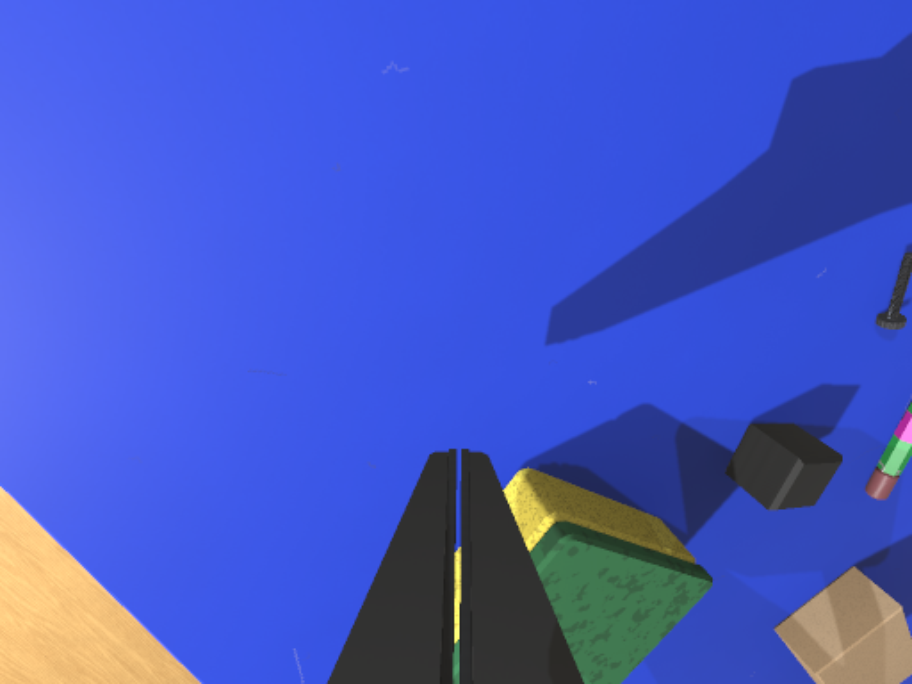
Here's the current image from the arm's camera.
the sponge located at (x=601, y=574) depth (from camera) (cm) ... 12.6
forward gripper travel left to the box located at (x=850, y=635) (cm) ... 5.6
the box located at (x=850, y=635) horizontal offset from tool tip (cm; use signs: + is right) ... 17.5
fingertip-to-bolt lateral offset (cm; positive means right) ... 13.1
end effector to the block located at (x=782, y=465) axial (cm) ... 4.1
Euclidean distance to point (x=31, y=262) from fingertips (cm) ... 7.9
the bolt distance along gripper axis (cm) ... 6.9
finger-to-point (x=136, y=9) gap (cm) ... 8.7
